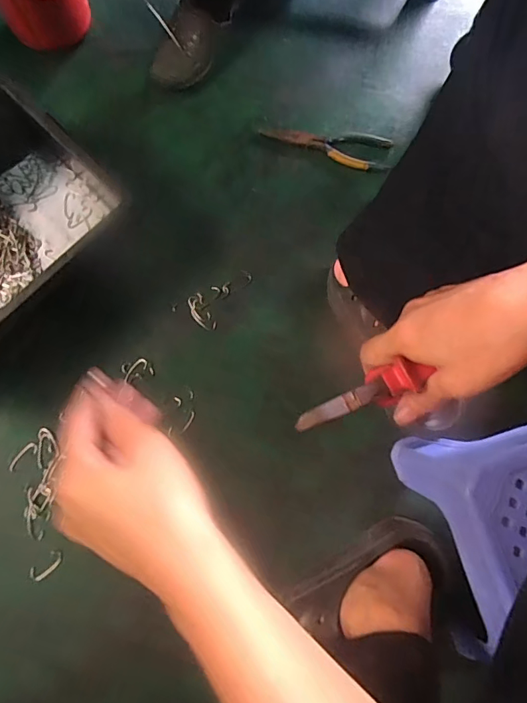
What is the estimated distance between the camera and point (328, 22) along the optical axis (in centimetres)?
65.5

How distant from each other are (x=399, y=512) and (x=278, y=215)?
0.415 metres

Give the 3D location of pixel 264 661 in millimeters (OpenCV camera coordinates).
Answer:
(0, 127, 207)

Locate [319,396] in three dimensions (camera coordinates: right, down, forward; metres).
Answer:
(0.072, 0.053, 0.592)

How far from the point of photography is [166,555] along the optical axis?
0.724 feet

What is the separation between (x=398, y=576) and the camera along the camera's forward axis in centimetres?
48.2

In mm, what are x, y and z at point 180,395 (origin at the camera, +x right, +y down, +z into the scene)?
(-107, 51, 585)

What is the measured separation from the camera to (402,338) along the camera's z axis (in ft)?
0.926

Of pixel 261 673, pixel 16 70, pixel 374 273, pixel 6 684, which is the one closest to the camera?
pixel 261 673

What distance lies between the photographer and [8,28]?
1.938 ft

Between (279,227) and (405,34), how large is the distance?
1.225ft

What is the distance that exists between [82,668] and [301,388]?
41.7cm

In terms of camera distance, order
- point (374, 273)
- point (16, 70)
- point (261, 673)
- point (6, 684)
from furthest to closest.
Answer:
point (16, 70)
point (6, 684)
point (374, 273)
point (261, 673)

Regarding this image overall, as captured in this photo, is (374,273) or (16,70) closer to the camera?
(374,273)

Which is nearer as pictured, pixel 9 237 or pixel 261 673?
pixel 261 673

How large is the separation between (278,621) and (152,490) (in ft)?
0.271

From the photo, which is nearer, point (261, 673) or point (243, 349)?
point (261, 673)

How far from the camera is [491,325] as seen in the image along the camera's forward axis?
0.246 meters

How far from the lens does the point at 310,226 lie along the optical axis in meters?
0.626

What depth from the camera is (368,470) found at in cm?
57.7

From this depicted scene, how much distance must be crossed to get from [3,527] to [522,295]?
642 millimetres

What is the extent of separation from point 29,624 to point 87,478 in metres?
0.481

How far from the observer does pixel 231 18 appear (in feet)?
2.040
